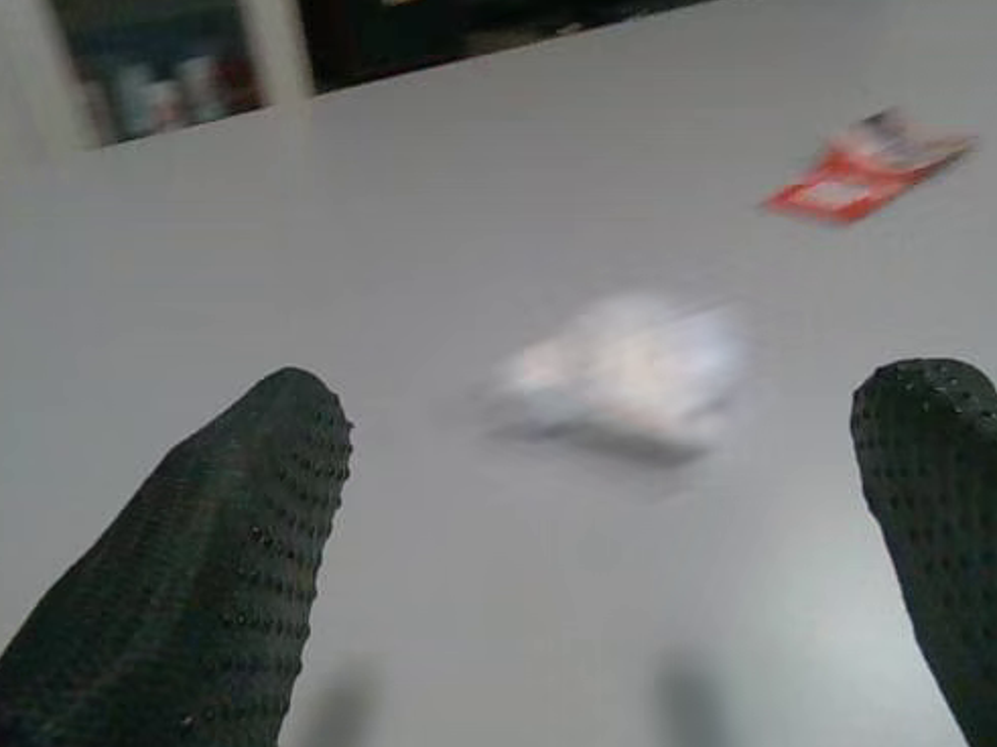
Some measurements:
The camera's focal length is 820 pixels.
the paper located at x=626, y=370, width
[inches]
1.9 inches

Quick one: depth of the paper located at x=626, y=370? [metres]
0.243 metres

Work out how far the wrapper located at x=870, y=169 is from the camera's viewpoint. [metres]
0.440 metres

